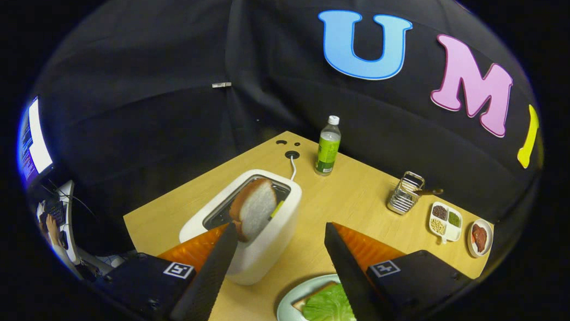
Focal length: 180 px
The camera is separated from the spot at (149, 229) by 339 millimetres.
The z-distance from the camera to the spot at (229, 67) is 728 millimetres.
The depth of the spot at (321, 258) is 330 millimetres.
